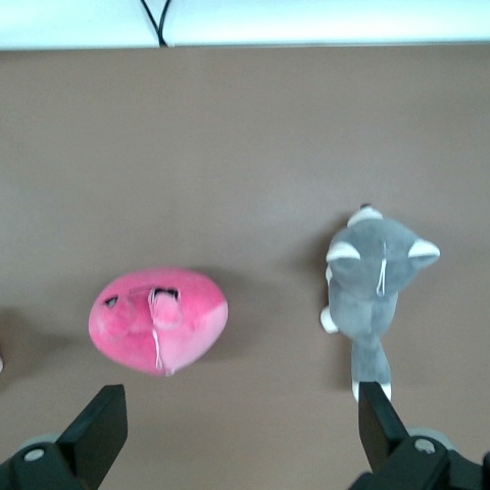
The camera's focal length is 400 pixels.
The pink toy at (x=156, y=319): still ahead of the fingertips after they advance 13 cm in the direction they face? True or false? true
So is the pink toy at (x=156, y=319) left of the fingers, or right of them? left
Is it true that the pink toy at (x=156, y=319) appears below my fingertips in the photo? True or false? false
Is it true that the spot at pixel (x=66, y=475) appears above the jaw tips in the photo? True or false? false
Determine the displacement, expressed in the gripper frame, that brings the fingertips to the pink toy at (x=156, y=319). left by 11.5 cm / down by 5.7 cm / forward by 28.5 cm
